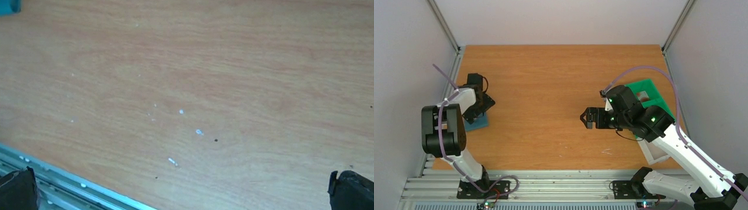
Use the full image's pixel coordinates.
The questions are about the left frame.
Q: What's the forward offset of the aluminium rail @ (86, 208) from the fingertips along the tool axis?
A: 213 mm forward.
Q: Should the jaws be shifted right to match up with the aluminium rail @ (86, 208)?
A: no
